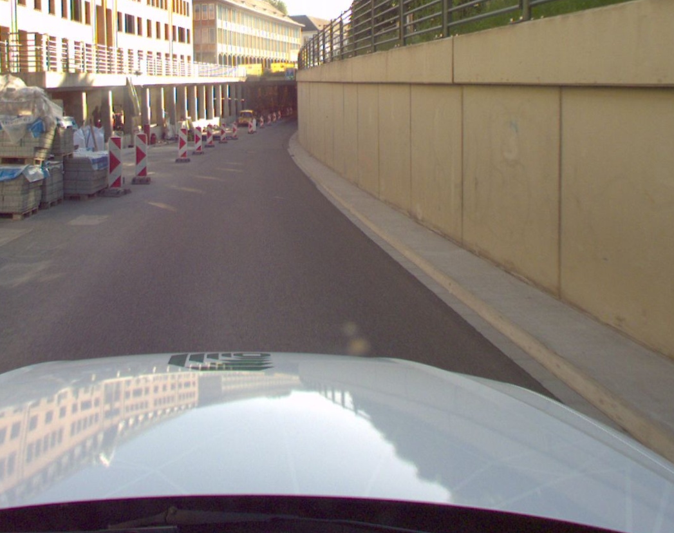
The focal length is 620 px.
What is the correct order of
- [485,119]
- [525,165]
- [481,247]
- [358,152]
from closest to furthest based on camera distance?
[525,165] < [485,119] < [481,247] < [358,152]

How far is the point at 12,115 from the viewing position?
29.7ft

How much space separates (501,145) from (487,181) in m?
0.48

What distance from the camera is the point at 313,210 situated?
10615 mm

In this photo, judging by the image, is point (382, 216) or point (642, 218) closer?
point (642, 218)

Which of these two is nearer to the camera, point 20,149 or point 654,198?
point 654,198

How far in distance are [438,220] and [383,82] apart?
9.35ft

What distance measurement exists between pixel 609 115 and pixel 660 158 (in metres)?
0.52

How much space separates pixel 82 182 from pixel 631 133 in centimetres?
961

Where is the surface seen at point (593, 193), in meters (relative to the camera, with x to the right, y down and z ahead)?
(1.69, -0.54, 4.71)

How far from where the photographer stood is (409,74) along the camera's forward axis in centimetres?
830

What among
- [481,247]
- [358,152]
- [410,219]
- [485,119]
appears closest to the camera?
[485,119]

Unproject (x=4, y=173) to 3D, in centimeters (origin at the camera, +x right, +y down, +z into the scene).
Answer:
(-504, -127, 867)

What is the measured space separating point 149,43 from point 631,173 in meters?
71.6

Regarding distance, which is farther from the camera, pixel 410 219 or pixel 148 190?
pixel 148 190

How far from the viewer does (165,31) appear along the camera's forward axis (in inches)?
2836

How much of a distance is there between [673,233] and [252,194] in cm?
933

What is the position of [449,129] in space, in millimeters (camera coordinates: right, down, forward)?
(1223, -1542, 7349)

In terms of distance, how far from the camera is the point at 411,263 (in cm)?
693

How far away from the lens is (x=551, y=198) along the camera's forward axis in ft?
17.3

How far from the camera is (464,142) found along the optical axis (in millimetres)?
6915

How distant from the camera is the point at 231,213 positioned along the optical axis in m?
10.0

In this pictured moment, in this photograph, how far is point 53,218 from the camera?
29.6 feet
